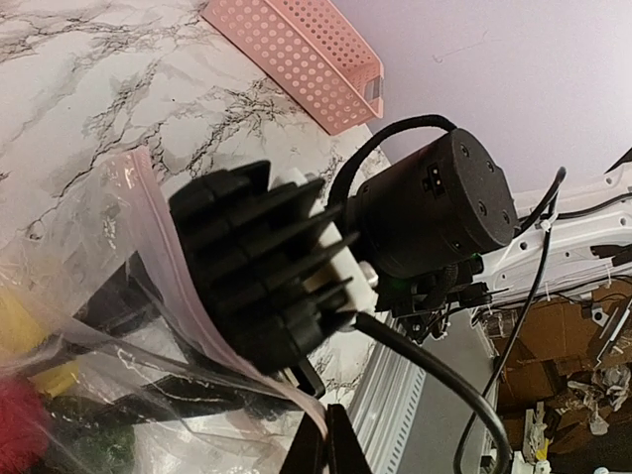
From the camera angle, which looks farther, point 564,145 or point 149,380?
point 564,145

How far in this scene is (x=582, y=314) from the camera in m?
0.705

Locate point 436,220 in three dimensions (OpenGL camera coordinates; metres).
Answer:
(0.048, 0.007, -0.129)

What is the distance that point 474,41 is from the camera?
1.577 feet

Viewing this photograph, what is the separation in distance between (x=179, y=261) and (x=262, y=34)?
0.376 meters

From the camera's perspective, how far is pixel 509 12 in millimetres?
424

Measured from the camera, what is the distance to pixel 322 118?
471mm

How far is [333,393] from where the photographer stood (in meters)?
0.340

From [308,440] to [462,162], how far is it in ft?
0.382

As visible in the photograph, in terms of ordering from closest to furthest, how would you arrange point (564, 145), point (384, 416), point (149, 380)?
point (149, 380)
point (384, 416)
point (564, 145)

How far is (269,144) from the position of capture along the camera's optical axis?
15.18 inches

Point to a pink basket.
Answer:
(297, 54)

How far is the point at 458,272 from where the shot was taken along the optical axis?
216 mm

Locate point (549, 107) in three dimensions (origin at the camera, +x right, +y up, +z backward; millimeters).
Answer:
(439, 248, -494)

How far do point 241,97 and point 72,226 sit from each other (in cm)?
25.5

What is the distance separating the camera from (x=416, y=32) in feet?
1.675

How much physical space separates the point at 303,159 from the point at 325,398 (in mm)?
291

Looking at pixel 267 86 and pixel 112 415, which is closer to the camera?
pixel 112 415
